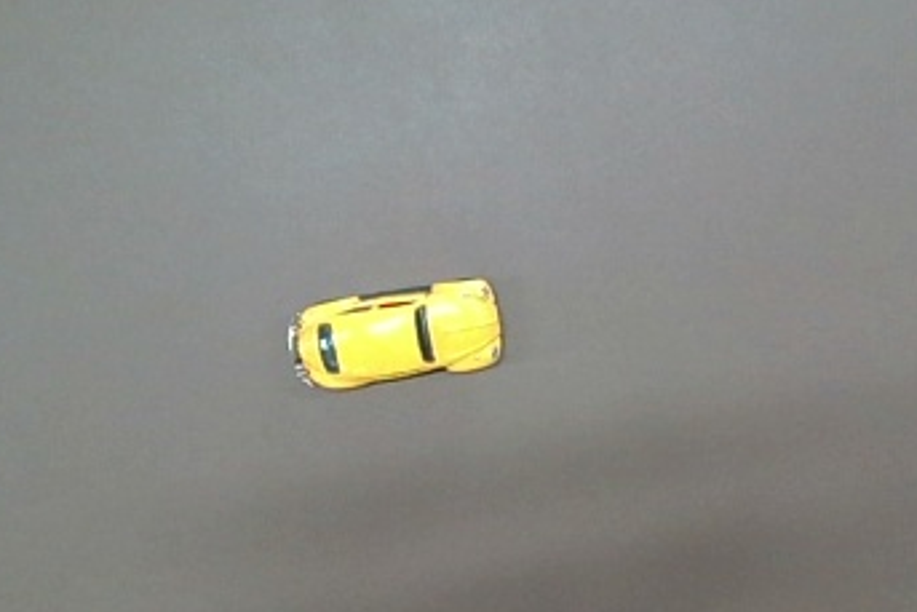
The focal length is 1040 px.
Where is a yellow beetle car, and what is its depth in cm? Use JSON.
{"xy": [367, 338], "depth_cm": 52.4}
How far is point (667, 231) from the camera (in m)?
0.55
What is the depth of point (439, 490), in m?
0.57
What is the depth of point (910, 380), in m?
0.57
